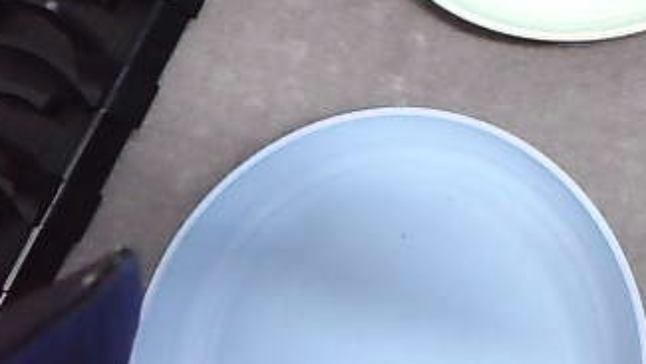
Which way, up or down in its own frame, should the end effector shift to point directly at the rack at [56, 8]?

down

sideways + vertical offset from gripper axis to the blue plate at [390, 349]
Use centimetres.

2.2 centimetres to the left and 14.9 centimetres down

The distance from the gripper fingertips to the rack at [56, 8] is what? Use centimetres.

29.1 centimetres

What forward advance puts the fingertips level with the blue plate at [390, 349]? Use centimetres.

18.4 centimetres

